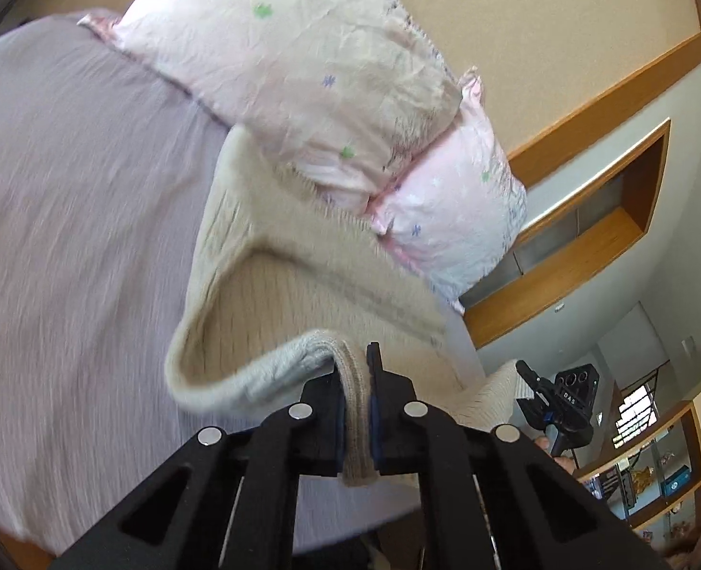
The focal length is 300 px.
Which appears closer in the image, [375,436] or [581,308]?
[375,436]

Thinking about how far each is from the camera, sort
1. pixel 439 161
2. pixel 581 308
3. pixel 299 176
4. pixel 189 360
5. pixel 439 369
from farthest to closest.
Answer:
1. pixel 581 308
2. pixel 439 161
3. pixel 439 369
4. pixel 299 176
5. pixel 189 360

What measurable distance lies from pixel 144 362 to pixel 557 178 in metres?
1.103

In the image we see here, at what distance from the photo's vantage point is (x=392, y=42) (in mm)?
322

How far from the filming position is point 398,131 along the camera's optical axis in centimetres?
42.8

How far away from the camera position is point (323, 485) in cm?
16.9

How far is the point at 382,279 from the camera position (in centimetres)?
45.2

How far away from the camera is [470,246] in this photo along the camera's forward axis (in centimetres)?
64.1

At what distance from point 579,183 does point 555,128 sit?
0.337 m

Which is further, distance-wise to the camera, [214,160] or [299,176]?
[299,176]

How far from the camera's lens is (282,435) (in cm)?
6.6

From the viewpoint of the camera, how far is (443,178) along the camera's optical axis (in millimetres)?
535

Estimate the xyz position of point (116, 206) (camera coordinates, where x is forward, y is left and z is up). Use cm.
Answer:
(14.6, 15.6, 5.1)

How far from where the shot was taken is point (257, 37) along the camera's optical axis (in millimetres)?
244

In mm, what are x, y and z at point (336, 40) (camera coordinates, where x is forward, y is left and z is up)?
(289, 21, 318)

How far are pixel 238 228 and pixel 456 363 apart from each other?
1.657 feet

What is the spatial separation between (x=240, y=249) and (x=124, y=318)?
11.3 centimetres

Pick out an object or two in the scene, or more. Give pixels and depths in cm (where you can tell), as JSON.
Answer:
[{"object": "bed", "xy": [73, 207]}, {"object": "cream knit sweater", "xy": [283, 298], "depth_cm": 24.4}]
